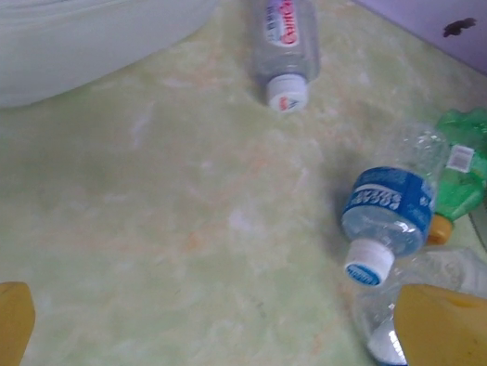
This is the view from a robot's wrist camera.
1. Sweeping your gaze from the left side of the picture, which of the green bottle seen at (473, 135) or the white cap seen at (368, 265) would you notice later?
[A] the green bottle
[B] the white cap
A
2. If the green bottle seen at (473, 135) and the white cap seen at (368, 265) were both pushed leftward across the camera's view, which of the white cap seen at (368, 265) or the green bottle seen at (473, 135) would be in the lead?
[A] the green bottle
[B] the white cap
B
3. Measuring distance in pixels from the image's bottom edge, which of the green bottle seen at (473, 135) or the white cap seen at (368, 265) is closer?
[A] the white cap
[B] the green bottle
A
